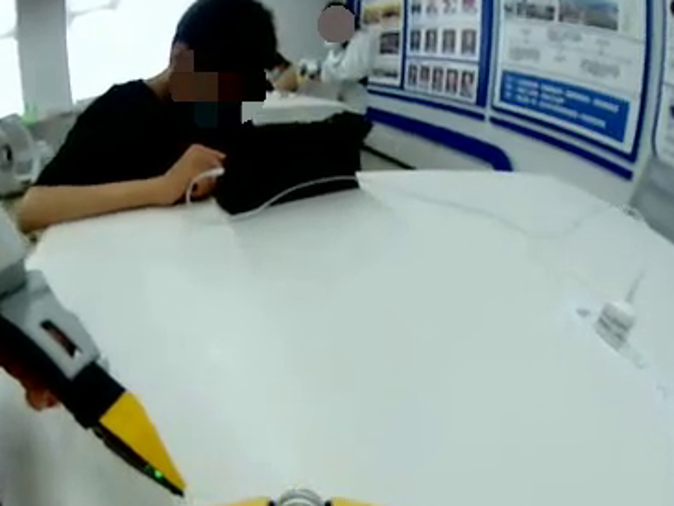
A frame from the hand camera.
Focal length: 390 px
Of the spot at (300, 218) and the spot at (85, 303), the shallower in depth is the spot at (85, 303).
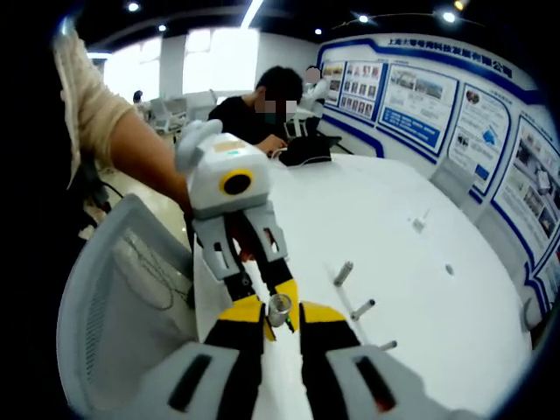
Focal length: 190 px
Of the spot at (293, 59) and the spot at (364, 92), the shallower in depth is the spot at (364, 92).
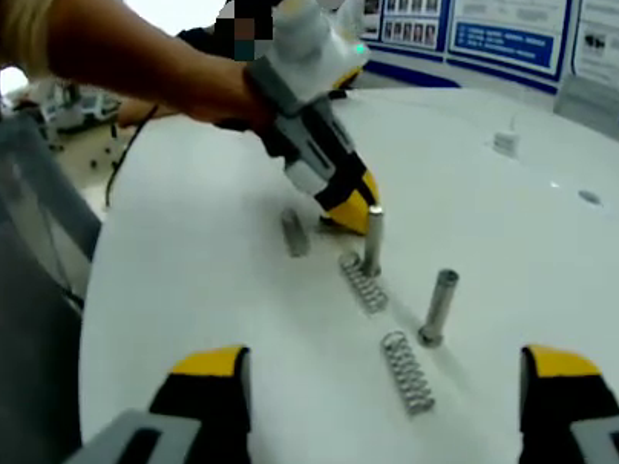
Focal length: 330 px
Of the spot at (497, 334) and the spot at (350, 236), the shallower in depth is the spot at (497, 334).
